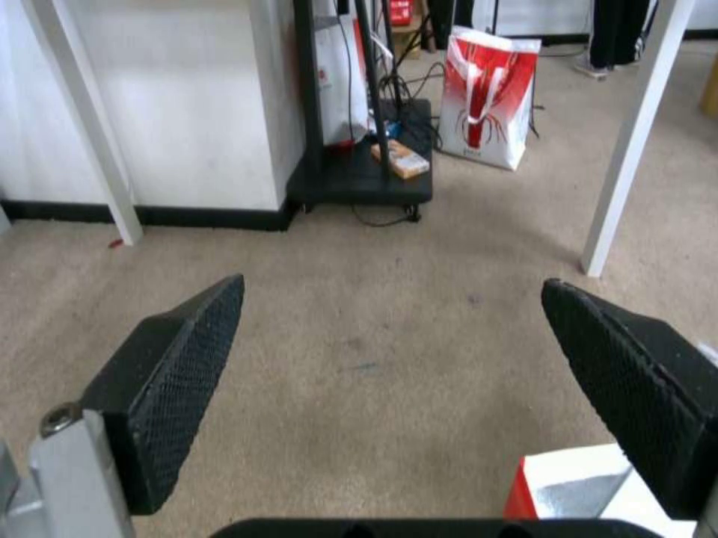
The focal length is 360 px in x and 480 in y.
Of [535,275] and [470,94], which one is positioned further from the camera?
[470,94]

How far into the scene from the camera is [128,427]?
0.06 meters

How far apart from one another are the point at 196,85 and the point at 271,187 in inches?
10.04

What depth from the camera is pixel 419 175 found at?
40.94 inches

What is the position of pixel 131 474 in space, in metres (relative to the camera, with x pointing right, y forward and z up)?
(-0.041, 0.065, -0.027)

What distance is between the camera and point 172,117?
36.32 inches

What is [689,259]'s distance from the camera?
33.41 inches

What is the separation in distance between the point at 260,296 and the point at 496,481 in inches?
22.28

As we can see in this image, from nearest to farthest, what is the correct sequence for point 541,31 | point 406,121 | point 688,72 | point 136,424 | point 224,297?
point 136,424, point 224,297, point 406,121, point 688,72, point 541,31

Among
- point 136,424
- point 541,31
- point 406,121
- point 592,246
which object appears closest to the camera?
point 136,424

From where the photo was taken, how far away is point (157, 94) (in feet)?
2.96

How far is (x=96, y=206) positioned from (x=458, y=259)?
1057 millimetres

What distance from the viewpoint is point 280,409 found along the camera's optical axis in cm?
64.2

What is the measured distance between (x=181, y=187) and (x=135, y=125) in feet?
0.52

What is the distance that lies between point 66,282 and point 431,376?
3.025 ft

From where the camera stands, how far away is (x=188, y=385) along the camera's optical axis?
0.08 metres

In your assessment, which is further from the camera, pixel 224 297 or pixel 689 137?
pixel 689 137

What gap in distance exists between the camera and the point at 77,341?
782mm

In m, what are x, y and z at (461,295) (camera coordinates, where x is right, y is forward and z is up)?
(0.233, 0.815, -0.040)

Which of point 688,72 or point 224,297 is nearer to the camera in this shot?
point 224,297

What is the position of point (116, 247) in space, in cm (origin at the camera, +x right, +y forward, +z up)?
(-67.9, 101.6, 5.2)

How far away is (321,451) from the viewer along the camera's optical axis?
22.97 inches

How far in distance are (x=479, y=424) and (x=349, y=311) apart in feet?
1.06
